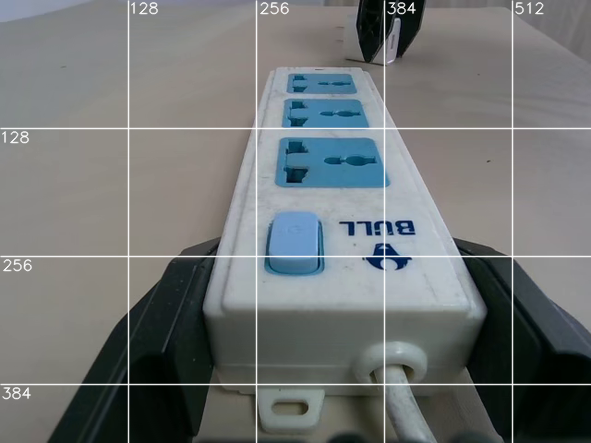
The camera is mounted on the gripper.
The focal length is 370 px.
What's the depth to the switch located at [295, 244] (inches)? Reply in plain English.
About 3.0 inches from the camera.
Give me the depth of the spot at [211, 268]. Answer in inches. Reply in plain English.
Maybe 3.2 inches.
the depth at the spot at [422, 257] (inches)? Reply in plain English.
I'd estimate 3.1 inches.
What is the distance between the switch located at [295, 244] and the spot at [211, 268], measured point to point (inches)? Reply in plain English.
It comes to 0.8 inches.
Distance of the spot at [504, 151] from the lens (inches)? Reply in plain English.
It's roughly 7.2 inches from the lens.
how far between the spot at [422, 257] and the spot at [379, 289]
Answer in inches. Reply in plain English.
Approximately 0.6 inches.
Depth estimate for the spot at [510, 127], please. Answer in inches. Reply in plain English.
8.1 inches.
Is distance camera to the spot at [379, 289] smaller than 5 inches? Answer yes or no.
yes
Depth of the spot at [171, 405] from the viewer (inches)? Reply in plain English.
The spot at [171, 405] sits about 2.5 inches away.
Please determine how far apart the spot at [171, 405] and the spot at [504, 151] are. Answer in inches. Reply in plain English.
Estimated: 7.4 inches.
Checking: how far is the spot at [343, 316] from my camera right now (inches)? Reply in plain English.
I'd estimate 2.7 inches.
